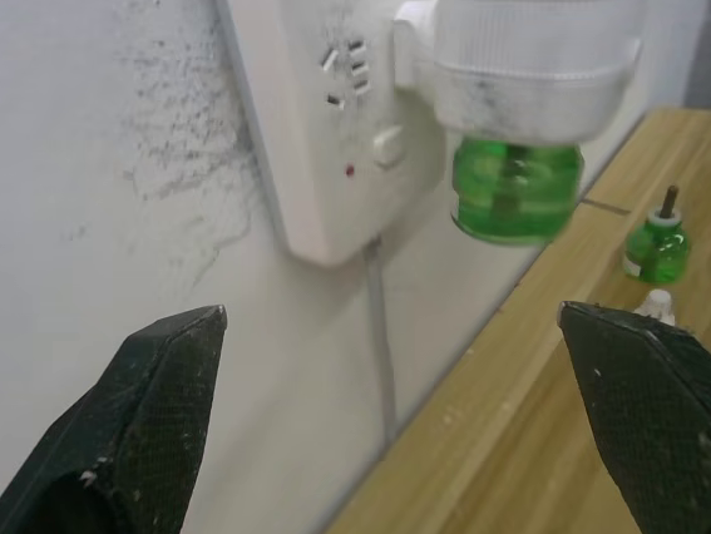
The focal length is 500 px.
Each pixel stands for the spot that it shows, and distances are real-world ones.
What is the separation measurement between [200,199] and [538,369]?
28.3 cm

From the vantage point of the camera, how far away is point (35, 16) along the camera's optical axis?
0.114 m

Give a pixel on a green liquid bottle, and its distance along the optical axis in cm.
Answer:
(514, 188), 17.1 cm

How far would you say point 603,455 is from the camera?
8.6cm

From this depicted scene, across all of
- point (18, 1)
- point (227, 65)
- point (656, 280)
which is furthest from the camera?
point (656, 280)

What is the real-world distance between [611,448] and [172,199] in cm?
13.3

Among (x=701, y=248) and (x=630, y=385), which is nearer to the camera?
(x=630, y=385)

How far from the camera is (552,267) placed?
0.434 m

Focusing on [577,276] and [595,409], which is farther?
[577,276]

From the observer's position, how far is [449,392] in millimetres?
351

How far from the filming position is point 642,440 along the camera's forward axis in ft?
0.242

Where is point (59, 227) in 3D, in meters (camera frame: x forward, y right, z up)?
(0.131, -0.079, 0.011)

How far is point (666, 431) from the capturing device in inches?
2.70

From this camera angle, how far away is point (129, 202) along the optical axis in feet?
0.470

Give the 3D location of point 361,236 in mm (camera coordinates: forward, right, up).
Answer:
(197, 2, 12)

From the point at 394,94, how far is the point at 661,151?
48.5cm

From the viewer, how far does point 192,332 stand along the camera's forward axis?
8.3 centimetres

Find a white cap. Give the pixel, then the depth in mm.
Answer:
(655,305), 350 mm

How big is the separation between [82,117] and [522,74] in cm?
12.0
